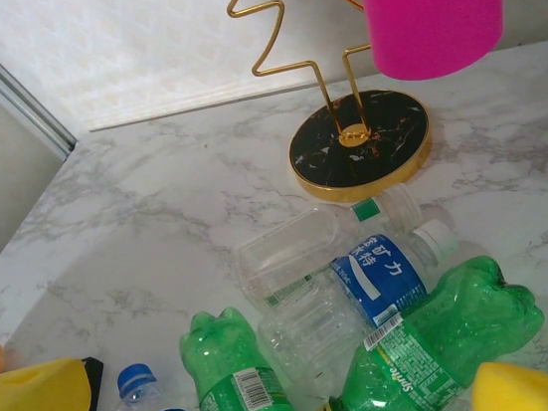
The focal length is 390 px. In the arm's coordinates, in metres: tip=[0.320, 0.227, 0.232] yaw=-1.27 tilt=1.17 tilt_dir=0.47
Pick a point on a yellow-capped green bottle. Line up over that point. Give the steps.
Yellow-capped green bottle: pixel (438, 337)
Going straight down, the gripper lands: below the image
Error right in the image ≈ 0.038 m
Error up in the image ≈ 0.071 m
Image right, in the arm's axes = (cos(yaw), sin(yaw)) = (cos(-1.27), sin(-1.27)) = (0.296, -0.955)
Image up, in the arm's axes = (-sin(yaw), cos(yaw)) = (0.955, 0.296)
Move = error right · image right + error up · image up = 0.038 · (0.296, -0.955) + 0.071 · (0.955, 0.296) = (0.079, -0.015) m
Goal = tip + move = (0.320, 0.227) + (0.079, -0.015) = (0.399, 0.212) m
Distance to move = √(0.079² + (-0.015)²) = 0.080 m
Lined up to begin with (within 0.02 m)? 0.080 ≥ 0.02, so no
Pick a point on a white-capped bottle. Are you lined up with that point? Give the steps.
White-capped bottle: pixel (383, 272)
Going straight down, the gripper lands: below the image
Error right in the image ≈ 0.014 m
Error up in the image ≈ 0.122 m
Image right, in the arm's axes = (cos(yaw), sin(yaw)) = (cos(-1.27), sin(-1.27)) = (0.296, -0.955)
Image up, in the arm's axes = (-sin(yaw), cos(yaw)) = (0.955, 0.296)
Move = error right · image right + error up · image up = 0.014 · (0.296, -0.955) + 0.122 · (0.955, 0.296) = (0.121, 0.023) m
Goal = tip + move = (0.320, 0.227) + (0.121, 0.023) = (0.441, 0.250) m
Distance to move = √(0.121² + 0.023²) = 0.123 m
Lined up (within 0.02 m)? 0.123 ≥ 0.02, so no
